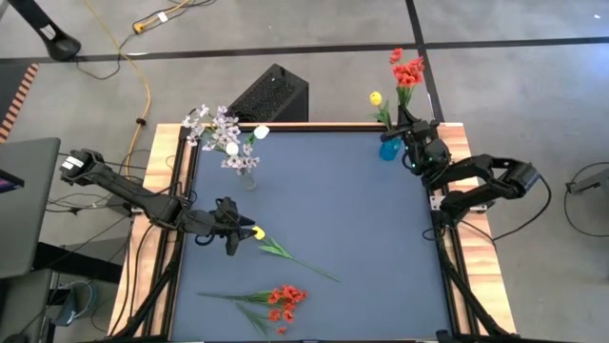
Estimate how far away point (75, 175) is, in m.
0.745
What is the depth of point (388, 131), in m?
0.907
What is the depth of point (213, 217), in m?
0.836
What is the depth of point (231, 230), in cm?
83.7
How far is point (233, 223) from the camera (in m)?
0.910
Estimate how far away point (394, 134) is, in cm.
90.7
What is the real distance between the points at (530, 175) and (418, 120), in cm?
33.9
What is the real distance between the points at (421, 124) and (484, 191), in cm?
24.3
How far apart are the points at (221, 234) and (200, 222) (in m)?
0.125
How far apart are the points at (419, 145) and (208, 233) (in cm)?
65.9
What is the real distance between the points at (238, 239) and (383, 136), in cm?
51.6
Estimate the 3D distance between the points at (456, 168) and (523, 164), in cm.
15.1
